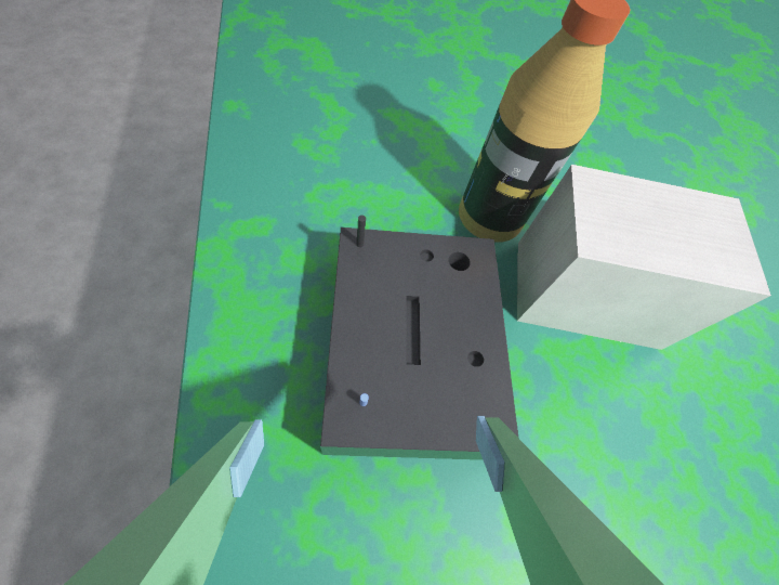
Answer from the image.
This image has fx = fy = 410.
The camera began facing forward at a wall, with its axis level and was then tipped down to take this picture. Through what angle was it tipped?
61 deg.
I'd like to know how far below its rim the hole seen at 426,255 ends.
4 mm.
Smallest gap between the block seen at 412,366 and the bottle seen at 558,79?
29 mm.
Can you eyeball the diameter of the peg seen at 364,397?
4 mm.
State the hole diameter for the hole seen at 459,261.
16 mm.
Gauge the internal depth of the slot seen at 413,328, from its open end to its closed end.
7 mm.
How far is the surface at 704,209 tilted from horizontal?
0 deg.
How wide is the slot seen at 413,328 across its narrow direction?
9 mm.
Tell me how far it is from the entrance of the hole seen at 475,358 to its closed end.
7 mm.
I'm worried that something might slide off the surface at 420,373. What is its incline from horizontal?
0 deg.
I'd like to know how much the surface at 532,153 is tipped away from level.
90 deg.
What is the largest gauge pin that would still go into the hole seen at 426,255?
10 mm.
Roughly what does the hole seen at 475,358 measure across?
10 mm.
